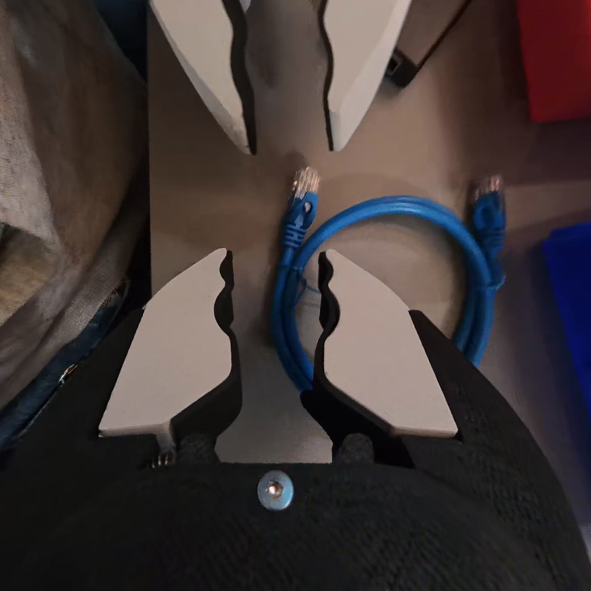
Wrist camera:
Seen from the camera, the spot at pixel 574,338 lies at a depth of 160 mm.
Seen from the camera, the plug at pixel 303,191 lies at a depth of 153 mm.
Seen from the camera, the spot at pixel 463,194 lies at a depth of 171 mm.
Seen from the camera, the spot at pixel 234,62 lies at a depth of 98 mm.
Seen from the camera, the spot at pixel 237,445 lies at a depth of 161 mm.
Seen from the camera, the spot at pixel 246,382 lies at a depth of 160 mm.
